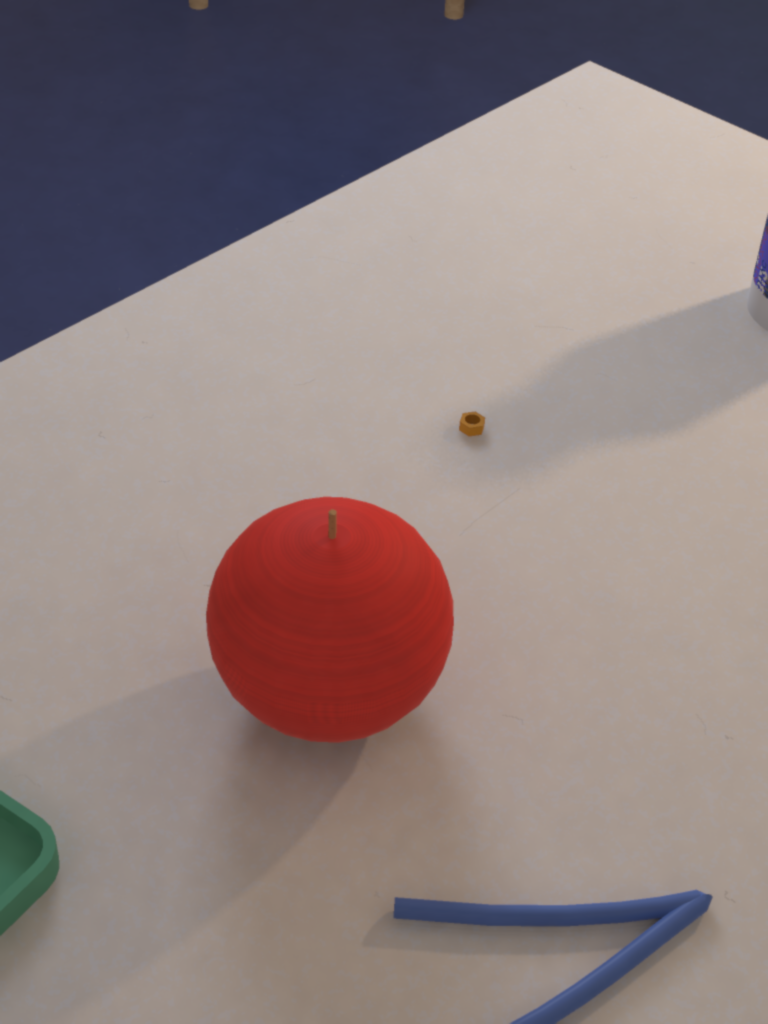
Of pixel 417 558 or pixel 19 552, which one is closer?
pixel 417 558

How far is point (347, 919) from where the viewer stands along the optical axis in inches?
18.47

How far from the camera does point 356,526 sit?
1.601 feet

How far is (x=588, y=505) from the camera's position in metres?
0.61

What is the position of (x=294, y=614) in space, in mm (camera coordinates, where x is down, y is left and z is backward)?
(31, 27, -470)

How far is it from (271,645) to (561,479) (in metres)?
0.19

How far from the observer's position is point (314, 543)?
0.48 meters

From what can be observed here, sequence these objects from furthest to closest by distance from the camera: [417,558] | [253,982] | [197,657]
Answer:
[197,657]
[417,558]
[253,982]

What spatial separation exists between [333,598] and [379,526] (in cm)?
3.2

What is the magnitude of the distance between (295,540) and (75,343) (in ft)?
0.76

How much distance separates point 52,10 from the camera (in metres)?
2.28

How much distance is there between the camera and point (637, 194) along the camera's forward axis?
2.557 ft

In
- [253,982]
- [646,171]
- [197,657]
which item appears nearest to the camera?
[253,982]

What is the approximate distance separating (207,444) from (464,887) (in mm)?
227

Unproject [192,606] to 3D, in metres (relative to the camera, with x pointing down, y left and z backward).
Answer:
(0.034, 0.069, -0.561)

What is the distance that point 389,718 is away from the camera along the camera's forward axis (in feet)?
1.61

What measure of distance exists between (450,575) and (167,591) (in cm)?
10.4

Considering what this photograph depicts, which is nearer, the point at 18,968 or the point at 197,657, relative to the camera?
the point at 18,968

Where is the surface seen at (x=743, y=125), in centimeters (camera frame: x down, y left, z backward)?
(-52.4, -48.8, -210.7)

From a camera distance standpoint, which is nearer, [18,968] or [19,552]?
[18,968]

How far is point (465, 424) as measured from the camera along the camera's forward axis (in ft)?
2.08

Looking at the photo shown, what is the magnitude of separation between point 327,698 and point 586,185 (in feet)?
1.31

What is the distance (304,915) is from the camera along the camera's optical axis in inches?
18.49
